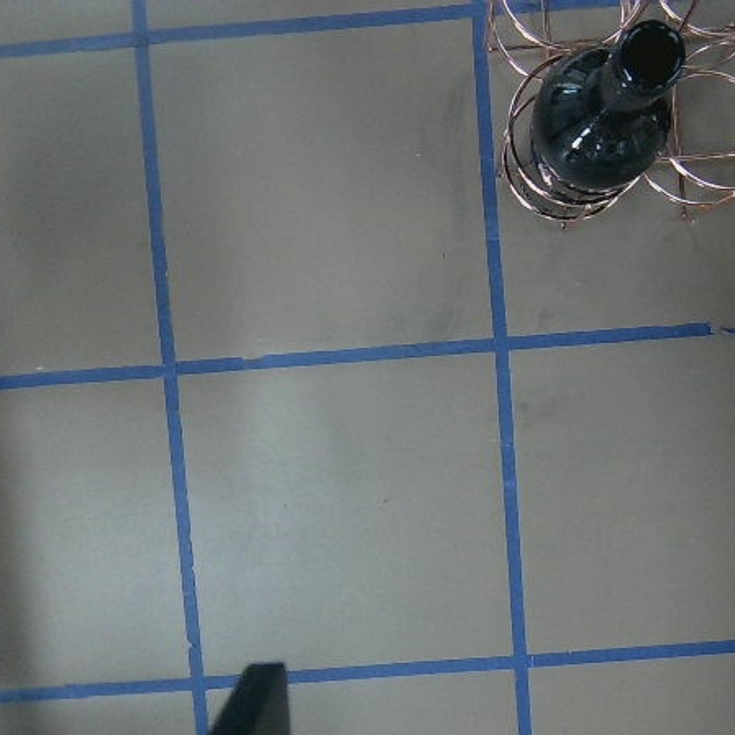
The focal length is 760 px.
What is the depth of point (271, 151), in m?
0.546
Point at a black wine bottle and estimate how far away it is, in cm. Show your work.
Location: (602, 110)
Edges: (541, 90), (670, 119)
Apparent span = √((670 − 541)² + (119 − 90)²) = 132 px
Real span ≈ 6.7 cm
Distance from the camera = focal length × real span ÷ apparent span = 760 × 6.7 ÷ 132 = 38.6 cm
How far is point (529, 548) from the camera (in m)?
0.564
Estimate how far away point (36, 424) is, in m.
0.560
